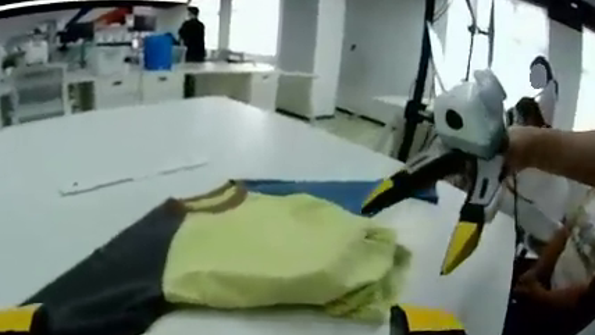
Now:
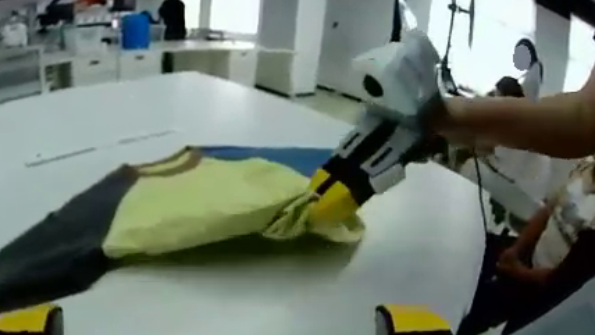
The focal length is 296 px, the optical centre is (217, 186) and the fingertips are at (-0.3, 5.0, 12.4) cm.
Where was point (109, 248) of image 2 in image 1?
[168, 291]
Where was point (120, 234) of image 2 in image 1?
[176, 273]
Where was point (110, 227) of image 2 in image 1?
[165, 266]
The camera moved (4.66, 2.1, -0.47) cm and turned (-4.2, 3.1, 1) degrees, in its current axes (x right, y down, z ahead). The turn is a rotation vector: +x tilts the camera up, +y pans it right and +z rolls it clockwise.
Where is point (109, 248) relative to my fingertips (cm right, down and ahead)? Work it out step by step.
Same point in image 1: (168, 291)
Lens distortion: too large to triangulate
Depth ≈ 26.4 cm
Right of the camera ≈ -10.3 cm
Down from the camera ≈ 5.9 cm
Offset = (right, down, depth) − fingertips = (-10.3, 5.9, 26.4) − (-0.3, 5.0, 12.4) = (-10.0, 0.9, 14.0) cm
Between the fingers? no
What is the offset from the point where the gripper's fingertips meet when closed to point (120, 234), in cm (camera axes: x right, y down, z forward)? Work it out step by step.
Same point in image 1: (176, 273)
Lens distortion: too large to triangulate
Depth ≈ 28.5 cm
Right of the camera ≈ -9.9 cm
Down from the camera ≈ 4.8 cm
Offset = (right, down, depth) − fingertips = (-9.9, 4.8, 28.5) − (-0.3, 5.0, 12.4) = (-9.6, -0.2, 16.1) cm
Between the fingers? no
